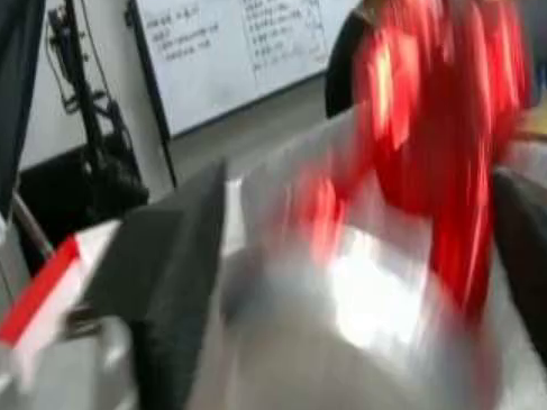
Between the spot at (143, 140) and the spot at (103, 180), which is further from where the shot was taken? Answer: spot at (143, 140)
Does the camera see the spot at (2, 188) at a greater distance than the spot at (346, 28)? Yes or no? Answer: no
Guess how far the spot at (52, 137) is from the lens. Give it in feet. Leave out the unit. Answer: 8.1
